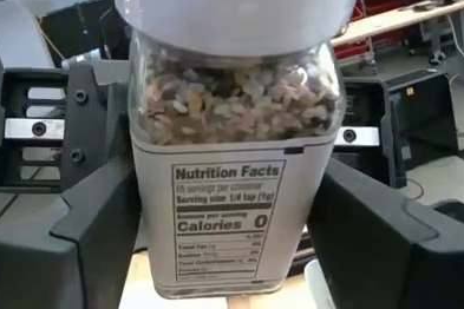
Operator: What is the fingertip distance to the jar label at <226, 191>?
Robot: From the fingertips, the distance to the jar label at <226, 191> comes to 29 millimeters.
